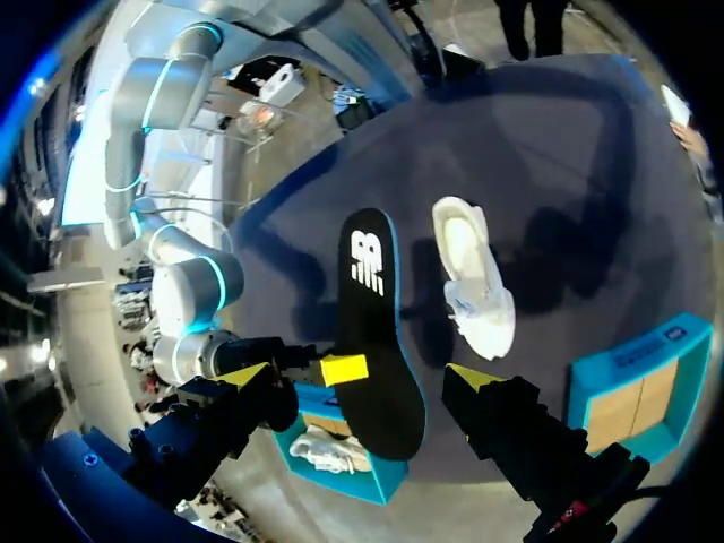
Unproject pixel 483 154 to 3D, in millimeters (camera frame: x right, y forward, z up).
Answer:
(241, 376, 239)

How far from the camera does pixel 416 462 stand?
1.611 ft

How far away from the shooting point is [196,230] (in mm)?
2561

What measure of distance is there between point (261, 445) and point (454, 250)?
11.581ft

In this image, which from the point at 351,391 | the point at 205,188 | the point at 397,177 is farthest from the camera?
the point at 205,188

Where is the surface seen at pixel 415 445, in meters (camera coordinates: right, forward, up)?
(0.055, 0.189, -0.165)

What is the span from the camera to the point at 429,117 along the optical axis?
42.5 centimetres

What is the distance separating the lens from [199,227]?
2484 millimetres

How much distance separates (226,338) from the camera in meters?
0.277

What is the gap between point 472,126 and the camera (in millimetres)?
379

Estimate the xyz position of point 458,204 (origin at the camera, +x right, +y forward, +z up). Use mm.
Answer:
(149, 328, 110)

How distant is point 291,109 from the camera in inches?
68.94

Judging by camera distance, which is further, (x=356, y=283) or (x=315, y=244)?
(x=315, y=244)

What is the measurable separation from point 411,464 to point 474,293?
51.9 cm

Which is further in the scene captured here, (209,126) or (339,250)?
(209,126)

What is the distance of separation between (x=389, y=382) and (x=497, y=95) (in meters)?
0.564

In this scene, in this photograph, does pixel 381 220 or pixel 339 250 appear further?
pixel 339 250

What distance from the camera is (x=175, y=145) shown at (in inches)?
81.44

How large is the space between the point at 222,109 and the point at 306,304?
2950mm

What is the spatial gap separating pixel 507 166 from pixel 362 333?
1.330 feet

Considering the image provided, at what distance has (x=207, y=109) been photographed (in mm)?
1932

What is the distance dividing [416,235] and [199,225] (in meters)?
3.001

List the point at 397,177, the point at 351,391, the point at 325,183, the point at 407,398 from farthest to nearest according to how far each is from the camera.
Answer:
the point at 325,183 > the point at 397,177 > the point at 351,391 > the point at 407,398
